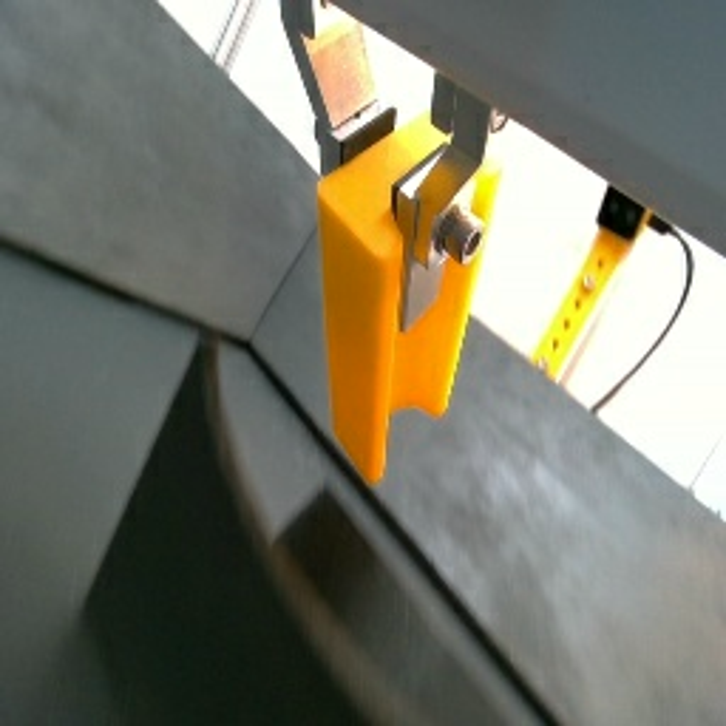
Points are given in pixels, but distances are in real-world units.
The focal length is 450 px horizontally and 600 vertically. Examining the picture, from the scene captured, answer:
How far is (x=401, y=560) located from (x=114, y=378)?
20.3 cm

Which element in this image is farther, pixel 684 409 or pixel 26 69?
pixel 684 409

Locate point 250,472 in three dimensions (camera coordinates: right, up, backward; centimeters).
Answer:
(-6.2, -4.8, -26.7)

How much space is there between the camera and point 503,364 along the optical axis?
425mm

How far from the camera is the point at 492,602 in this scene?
297 millimetres

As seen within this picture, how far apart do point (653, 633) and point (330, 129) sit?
1.045 ft

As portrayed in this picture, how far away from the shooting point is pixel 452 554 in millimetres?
314

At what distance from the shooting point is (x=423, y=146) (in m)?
0.133

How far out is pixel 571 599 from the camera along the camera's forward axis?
0.300 m

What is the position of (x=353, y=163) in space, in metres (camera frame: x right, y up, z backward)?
(0.000, 0.045, -0.131)

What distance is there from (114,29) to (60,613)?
1.120ft

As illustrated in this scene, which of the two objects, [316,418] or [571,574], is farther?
[316,418]

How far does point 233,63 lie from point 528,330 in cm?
69.5

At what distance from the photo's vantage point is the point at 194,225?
0.386m

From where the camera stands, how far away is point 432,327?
164 mm

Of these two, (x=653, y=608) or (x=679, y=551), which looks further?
(x=679, y=551)

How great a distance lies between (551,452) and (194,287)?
319mm

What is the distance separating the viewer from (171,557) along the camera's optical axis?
0.400 ft

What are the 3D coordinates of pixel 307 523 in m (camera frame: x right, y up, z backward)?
(-0.022, -0.055, -0.208)

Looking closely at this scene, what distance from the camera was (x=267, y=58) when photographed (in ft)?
2.715

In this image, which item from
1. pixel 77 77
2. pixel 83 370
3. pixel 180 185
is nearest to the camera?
pixel 83 370

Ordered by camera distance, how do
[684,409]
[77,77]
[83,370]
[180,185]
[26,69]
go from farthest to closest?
[684,409] > [180,185] > [77,77] > [26,69] > [83,370]

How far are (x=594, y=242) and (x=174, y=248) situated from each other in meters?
0.420
